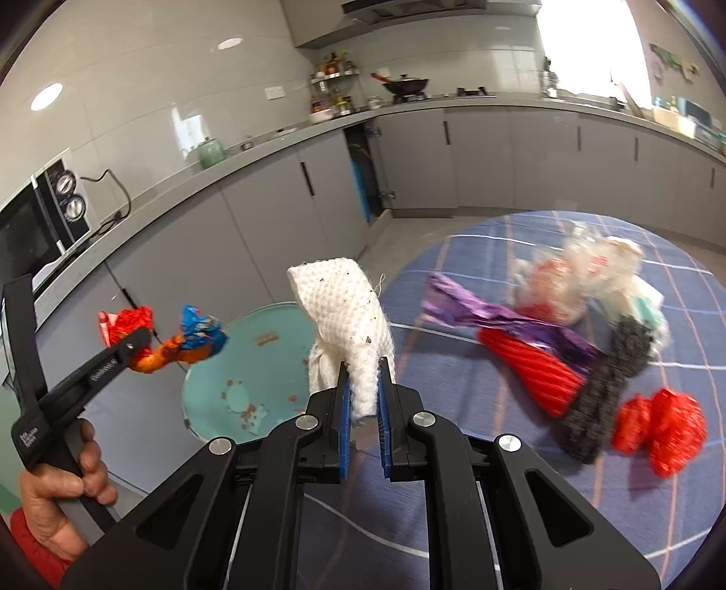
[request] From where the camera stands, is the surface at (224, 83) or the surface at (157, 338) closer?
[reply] the surface at (157, 338)
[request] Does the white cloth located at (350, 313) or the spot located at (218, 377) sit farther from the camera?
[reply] the spot located at (218, 377)
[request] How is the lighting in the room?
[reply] The room is brightly lit, with strong light coming from the window at the back.
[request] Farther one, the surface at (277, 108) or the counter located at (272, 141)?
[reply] the surface at (277, 108)
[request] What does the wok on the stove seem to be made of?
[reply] Metal
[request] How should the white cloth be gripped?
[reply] Pinch it firmly between both jaws, since it is soft and will fold under pressure.
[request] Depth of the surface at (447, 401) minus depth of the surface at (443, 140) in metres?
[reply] about -1.239 m
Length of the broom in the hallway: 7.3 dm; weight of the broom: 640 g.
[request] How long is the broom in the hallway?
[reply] The broom in the hallway is 7.3 dm long.
